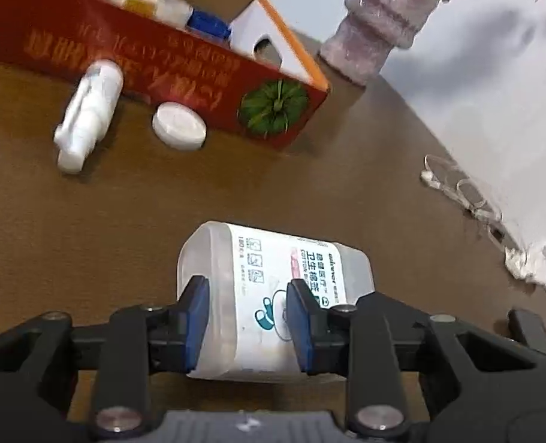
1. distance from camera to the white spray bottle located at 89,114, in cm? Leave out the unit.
23.5
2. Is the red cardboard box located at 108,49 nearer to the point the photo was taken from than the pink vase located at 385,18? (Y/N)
Y
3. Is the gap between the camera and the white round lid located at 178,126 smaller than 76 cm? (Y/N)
Y
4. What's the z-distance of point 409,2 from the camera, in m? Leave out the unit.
0.608
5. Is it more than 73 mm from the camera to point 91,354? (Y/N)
Y
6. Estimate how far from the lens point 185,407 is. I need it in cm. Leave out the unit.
18.2
